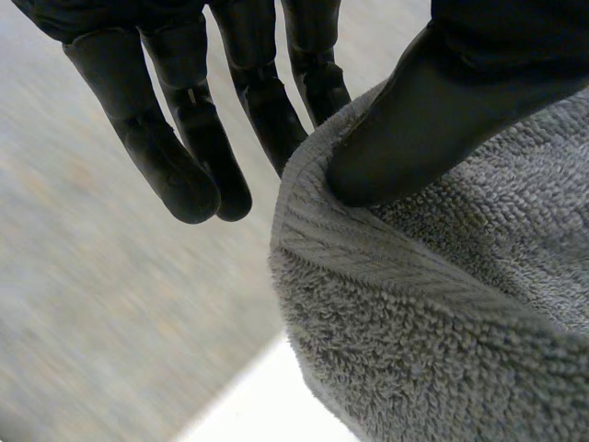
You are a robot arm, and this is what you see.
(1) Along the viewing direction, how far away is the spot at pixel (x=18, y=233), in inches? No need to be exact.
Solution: 20
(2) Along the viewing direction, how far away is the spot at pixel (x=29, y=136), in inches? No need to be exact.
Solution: 20
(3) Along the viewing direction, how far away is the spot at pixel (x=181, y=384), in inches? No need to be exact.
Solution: 23
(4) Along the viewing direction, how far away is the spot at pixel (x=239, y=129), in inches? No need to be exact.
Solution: 24
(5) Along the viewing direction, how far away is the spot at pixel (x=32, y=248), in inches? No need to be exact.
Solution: 20
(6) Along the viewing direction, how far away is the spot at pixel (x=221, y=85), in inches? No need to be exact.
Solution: 23
